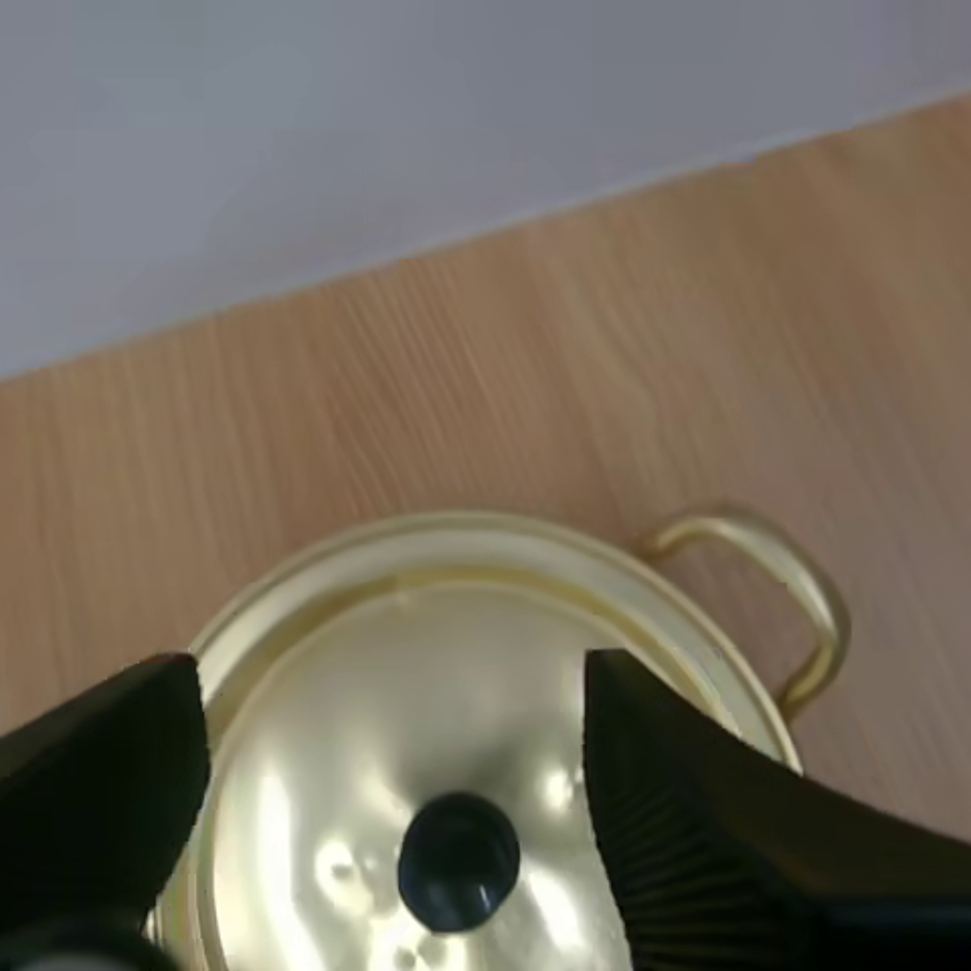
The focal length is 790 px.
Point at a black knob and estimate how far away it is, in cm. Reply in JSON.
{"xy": [460, 860], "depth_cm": 16.0}
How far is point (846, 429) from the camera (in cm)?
28.3
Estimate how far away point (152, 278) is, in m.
0.279
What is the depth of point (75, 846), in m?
0.089
